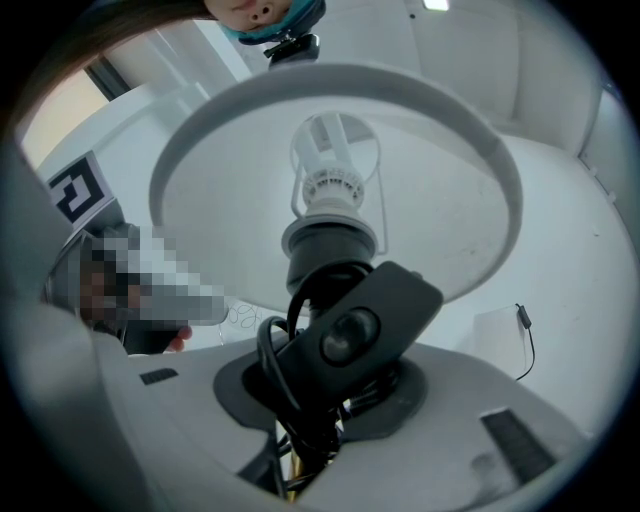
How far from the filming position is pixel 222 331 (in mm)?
583

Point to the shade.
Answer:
[455,235]

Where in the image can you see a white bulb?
(333, 160)

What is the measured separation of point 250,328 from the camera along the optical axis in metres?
0.488

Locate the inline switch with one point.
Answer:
(361,324)

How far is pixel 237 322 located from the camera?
47.0cm

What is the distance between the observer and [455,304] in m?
0.420
